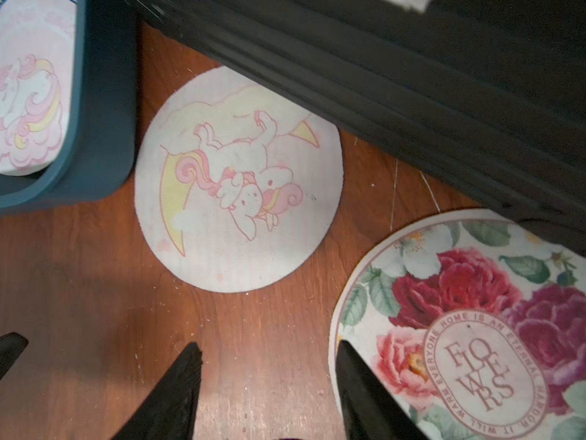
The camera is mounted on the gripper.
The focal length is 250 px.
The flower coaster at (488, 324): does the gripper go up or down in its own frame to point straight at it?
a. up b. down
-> b
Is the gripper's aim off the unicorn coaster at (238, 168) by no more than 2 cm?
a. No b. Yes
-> a
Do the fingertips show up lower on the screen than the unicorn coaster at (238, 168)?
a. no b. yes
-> b
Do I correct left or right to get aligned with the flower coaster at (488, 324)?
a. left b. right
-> b
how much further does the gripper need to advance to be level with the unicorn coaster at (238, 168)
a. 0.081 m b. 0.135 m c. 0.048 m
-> b
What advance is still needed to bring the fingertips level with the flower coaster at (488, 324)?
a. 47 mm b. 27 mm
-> a
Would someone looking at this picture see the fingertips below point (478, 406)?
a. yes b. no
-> b
